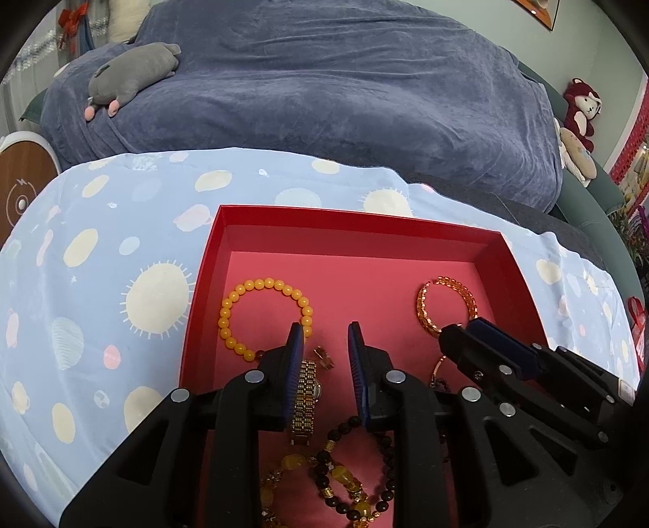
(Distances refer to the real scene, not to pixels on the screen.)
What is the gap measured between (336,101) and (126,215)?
2.025 ft

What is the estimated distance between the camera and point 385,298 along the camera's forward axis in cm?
18.7

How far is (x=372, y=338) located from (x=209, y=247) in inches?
4.84

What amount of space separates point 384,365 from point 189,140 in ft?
2.491

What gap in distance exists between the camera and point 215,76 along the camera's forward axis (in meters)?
0.657

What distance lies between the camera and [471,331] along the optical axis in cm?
13.1

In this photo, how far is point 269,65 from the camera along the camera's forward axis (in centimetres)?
73.1

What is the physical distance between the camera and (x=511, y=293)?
0.177 meters

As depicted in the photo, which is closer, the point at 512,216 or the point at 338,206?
the point at 338,206

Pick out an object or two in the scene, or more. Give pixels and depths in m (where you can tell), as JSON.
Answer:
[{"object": "blue-grey cover", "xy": [325, 89], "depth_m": 0.615}, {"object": "red tray", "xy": [353, 230], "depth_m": 0.179}, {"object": "orange bead bracelet", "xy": [264, 317]}, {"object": "small gold ring", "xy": [323, 358]}, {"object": "gold watch", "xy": [305, 400], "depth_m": 0.129}, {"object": "grey plush toy", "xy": [134, 77]}]

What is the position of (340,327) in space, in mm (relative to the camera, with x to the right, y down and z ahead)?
(11, 44, 169)

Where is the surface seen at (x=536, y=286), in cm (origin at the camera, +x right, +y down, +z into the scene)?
(26.5, 2.8, 22.9)

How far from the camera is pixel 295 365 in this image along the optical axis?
9.0 cm

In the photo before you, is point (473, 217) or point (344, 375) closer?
point (344, 375)

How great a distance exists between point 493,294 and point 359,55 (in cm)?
100.7

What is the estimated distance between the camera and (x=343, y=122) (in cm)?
61.0

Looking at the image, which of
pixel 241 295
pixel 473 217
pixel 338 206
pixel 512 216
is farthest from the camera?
pixel 512 216

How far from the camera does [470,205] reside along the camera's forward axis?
11.64 inches
